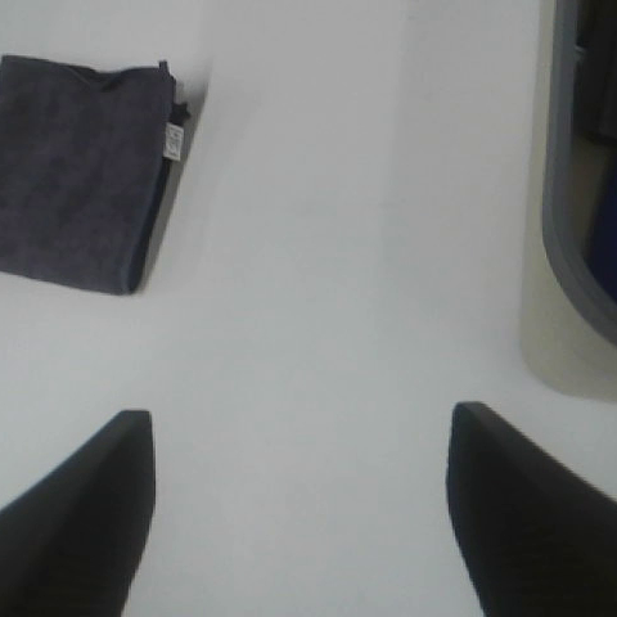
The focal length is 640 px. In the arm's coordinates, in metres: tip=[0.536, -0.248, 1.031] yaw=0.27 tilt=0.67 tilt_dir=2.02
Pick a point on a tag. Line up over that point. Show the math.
Tag: at (174, 140)
Going straight down, the gripper lands at: (352, 472)
Offset right in the image ≈ -0.123 m
Offset up in the image ≈ 0.231 m
Image right, in the arm's axes = (cos(yaw), sin(yaw)) = (cos(0.27), sin(0.27)) = (0.964, 0.267)
Image up, in the arm's axes = (-sin(yaw), cos(yaw)) = (-0.267, 0.964)
Move = offset right × image right + offset up × image up = -0.123 × (0.964, 0.267) + 0.231 × (-0.267, 0.964) = (-0.180, 0.190) m
Goal = tip + move = (0.536, -0.248) + (-0.180, 0.190) = (0.356, -0.058) m
Distance to move = √((-0.180)² + 0.190²) = 0.262 m
Lined up already (within 0.02 m)? 0.262 ≥ 0.02, so no
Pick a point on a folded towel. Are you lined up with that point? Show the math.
Folded towel: at (58, 174)
Going straight down, the gripper lands at: (352, 472)
Offset right in the image ≈ -0.209 m
Offset up in the image ≈ 0.211 m
Image right, in the arm's axes = (cos(yaw), sin(yaw)) = (cos(0.27), sin(0.27)) = (0.964, 0.267)
Image up, in the arm's axes = (-sin(yaw), cos(yaw)) = (-0.267, 0.964)
Move = offset right × image right + offset up × image up = -0.209 × (0.964, 0.267) + 0.211 × (-0.267, 0.964) = (-0.258, 0.148) m
Goal = tip + move = (0.536, -0.248) + (-0.258, 0.148) = (0.278, -0.100) m
Distance to move = √((-0.258)² + 0.148²) = 0.297 m
Lined up (within 0.02 m)? 0.297 ≥ 0.02, so no
